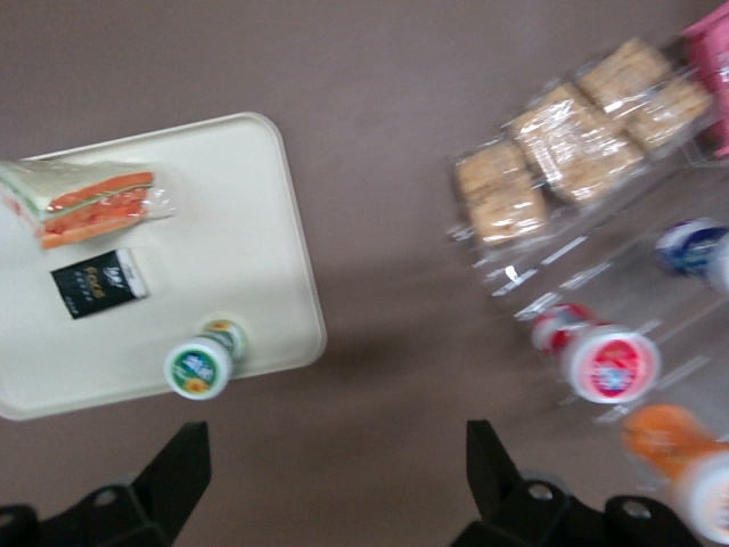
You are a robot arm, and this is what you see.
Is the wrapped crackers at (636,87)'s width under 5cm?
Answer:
No
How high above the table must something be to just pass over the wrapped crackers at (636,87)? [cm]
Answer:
5.6
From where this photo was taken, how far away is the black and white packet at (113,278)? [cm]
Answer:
43.3
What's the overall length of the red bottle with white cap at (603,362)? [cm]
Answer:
10.0
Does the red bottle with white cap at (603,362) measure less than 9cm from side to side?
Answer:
Yes
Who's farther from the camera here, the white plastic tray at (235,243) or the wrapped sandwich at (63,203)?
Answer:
white plastic tray
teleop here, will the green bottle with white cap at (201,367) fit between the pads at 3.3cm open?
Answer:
No
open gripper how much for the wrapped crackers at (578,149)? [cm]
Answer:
7.7
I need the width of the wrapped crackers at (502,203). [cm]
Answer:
7.0
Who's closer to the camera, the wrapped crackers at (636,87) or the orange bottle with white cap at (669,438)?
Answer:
orange bottle with white cap
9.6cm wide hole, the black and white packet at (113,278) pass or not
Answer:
Yes
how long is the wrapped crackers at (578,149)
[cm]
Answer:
10.8
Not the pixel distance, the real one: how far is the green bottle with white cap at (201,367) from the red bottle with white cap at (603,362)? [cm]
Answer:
32.8
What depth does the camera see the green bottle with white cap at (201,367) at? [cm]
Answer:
39.3
